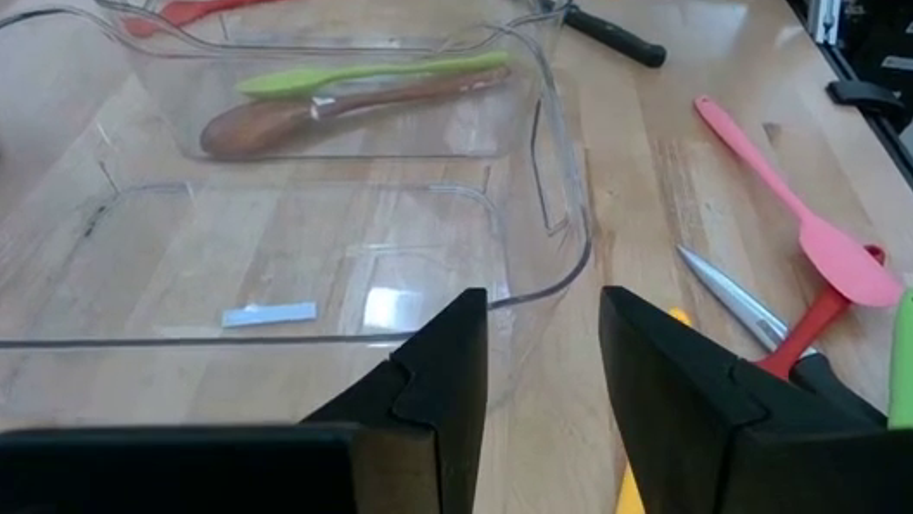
<question>Which way should the gripper move sideways to bump into the red spoon at (804, 333), left or right, from the camera's view?</question>
<answer>right</answer>
<question>In a left-to-right mirrored copy of this picture, which half holds the green spatula at (910, 359): right or left?</question>
<answer>left</answer>
